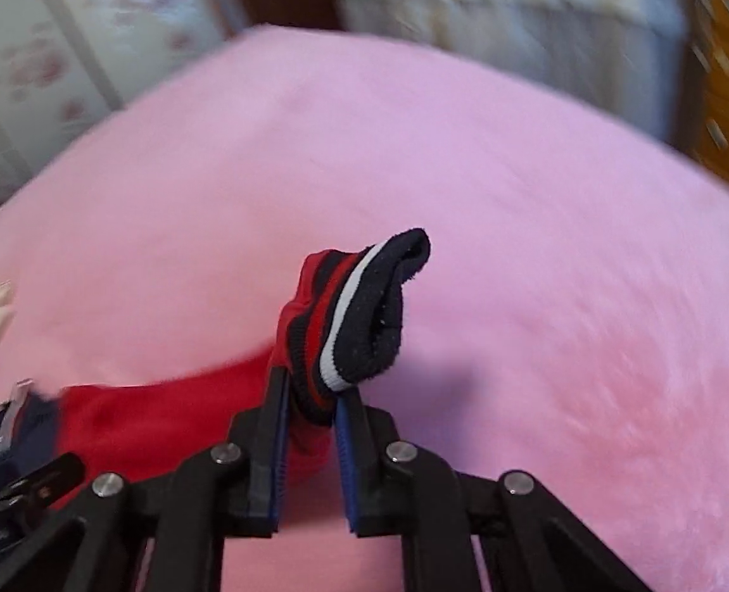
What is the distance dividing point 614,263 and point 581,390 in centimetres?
8.5

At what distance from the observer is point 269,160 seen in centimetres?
38.7

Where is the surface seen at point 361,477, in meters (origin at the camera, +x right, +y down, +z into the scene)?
(0.000, 0.037, 0.074)

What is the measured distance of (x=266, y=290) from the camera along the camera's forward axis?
26.4 cm

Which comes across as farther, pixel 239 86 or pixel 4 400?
pixel 239 86

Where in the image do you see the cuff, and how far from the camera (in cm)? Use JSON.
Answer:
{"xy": [360, 321], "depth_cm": 9.9}

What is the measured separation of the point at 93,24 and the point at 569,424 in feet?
7.29

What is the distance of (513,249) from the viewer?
0.23 meters

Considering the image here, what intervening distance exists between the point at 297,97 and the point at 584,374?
497 mm

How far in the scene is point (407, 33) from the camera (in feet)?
3.70

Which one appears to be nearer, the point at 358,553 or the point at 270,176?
the point at 358,553

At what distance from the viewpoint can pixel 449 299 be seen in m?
0.22

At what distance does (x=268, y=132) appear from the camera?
43.9 cm

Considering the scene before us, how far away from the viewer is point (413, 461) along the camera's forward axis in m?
0.08

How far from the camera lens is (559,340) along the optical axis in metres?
0.18

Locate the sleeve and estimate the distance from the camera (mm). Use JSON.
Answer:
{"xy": [158, 416], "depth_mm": 207}

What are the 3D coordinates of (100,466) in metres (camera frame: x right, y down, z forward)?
(-0.159, 0.110, 0.183)

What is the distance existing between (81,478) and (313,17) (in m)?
2.87

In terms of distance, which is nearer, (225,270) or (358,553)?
(358,553)
